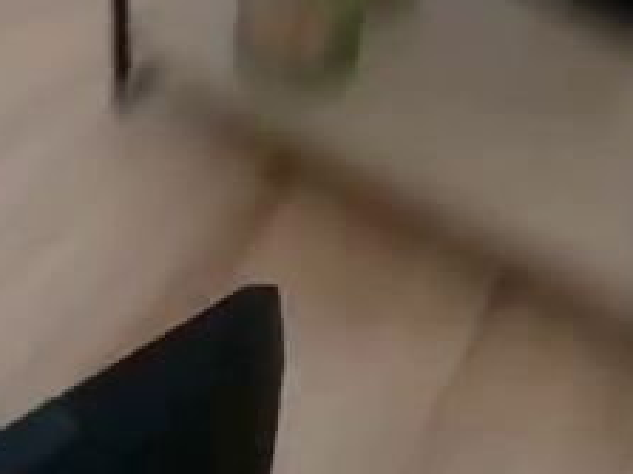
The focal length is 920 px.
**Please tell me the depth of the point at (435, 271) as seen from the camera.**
48.0 centimetres

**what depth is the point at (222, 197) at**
49.4 centimetres

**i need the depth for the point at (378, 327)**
45.6 centimetres

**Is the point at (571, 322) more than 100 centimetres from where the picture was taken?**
No

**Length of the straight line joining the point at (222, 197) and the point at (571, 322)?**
19.4 centimetres

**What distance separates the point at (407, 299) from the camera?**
46.7 centimetres

